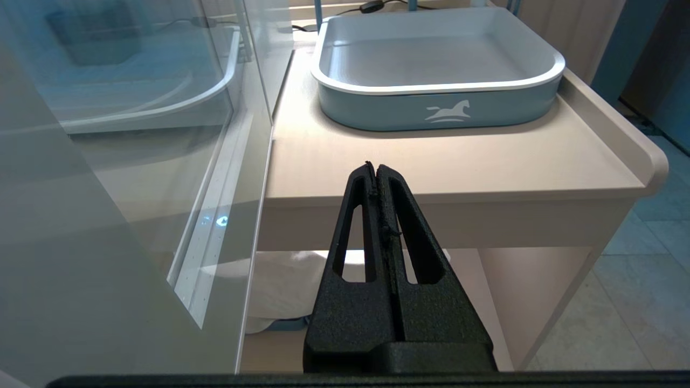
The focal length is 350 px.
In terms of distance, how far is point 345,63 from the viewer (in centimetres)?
63.2

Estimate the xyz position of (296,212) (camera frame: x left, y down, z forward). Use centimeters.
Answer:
(5.6, 1.9, 39.3)

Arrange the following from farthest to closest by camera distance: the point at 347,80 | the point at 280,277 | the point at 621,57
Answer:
the point at 621,57 > the point at 280,277 > the point at 347,80

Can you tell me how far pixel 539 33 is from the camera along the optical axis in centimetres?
91.7

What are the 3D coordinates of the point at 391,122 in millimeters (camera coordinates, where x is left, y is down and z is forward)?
(-57, -93, 451)

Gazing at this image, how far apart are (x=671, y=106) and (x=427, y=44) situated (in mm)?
1972

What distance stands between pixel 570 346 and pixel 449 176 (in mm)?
1061

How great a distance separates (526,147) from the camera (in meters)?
0.419

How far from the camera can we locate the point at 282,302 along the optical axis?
0.705 m

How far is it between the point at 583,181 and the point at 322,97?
0.332 m

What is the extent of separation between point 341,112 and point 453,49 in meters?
0.321

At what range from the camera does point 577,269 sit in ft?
1.617

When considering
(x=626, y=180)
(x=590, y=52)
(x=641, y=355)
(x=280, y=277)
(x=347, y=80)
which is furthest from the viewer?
(x=641, y=355)

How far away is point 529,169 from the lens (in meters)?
0.390

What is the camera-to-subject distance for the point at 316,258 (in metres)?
0.626

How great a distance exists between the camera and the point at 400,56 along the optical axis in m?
0.645

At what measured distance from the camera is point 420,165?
1.330 feet

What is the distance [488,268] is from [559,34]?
651mm

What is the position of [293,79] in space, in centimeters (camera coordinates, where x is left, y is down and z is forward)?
(8.9, -19.4, 58.9)

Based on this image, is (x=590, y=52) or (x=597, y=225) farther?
(x=590, y=52)

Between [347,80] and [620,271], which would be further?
[620,271]

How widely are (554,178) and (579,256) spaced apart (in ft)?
0.595

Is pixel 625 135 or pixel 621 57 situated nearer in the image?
pixel 625 135
